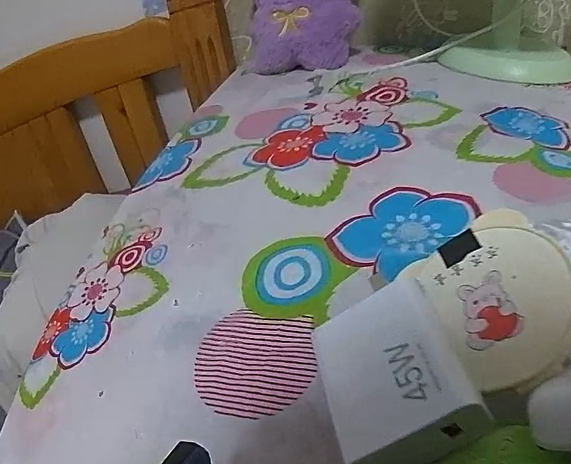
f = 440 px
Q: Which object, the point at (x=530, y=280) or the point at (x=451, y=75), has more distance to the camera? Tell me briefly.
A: That's the point at (x=451, y=75).
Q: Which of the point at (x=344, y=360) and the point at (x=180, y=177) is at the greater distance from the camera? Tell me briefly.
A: The more distant is the point at (x=180, y=177).
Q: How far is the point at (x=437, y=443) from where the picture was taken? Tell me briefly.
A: It's about 0.117 meters away.
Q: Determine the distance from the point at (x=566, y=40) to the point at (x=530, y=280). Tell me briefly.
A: Approximately 0.508 meters.
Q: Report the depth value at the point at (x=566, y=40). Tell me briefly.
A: Maybe 0.464 meters.
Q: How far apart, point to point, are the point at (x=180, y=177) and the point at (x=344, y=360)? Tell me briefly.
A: That's roughly 0.244 meters.
